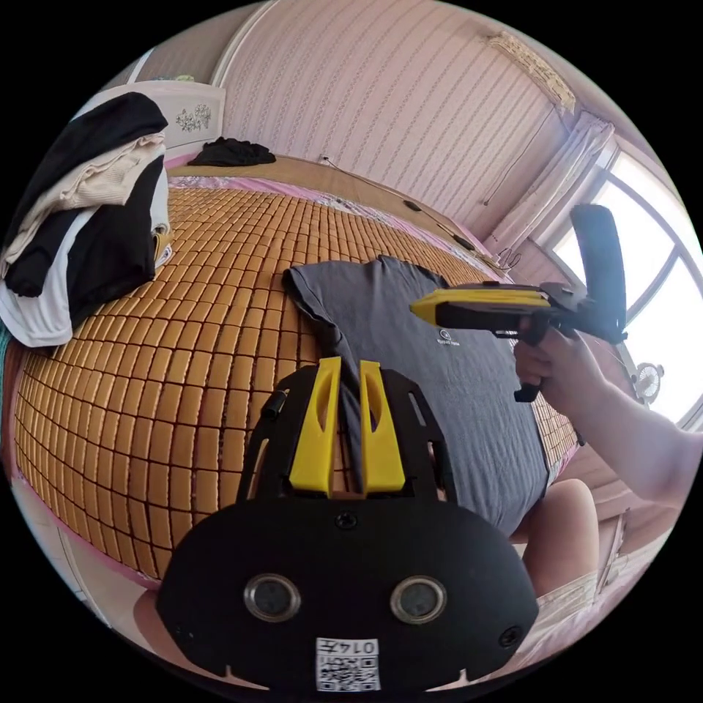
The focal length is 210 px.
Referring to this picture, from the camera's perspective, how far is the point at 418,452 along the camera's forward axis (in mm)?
69

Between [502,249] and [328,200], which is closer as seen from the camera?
[328,200]

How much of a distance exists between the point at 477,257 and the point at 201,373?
4.580ft

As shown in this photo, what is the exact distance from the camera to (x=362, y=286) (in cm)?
37.2

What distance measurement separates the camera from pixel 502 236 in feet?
4.990

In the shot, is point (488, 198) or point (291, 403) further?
point (488, 198)

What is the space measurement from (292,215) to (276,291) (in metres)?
0.328

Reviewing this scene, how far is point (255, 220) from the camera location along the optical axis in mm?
378

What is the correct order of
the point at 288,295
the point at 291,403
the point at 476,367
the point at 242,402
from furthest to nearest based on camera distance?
the point at 476,367 → the point at 288,295 → the point at 242,402 → the point at 291,403

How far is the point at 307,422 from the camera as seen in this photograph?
0.262 ft

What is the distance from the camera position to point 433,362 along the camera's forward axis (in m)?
0.336

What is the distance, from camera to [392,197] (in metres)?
1.095

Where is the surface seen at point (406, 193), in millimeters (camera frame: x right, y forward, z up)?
(457, 1433, 1441)

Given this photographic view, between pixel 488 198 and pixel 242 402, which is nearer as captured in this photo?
pixel 242 402

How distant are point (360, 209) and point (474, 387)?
74.7 cm

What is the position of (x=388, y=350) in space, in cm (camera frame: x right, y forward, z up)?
(5.1, 30.7, 1.2)

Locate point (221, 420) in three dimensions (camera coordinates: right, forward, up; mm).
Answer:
(-131, 172, -61)

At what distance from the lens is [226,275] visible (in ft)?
0.886

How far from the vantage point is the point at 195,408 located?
0.546ft

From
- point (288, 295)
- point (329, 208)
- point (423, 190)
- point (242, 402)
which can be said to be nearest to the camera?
point (242, 402)

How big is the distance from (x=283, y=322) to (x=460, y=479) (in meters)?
0.323

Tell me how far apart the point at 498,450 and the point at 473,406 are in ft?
0.312

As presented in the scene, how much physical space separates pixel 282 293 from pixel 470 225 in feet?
7.503
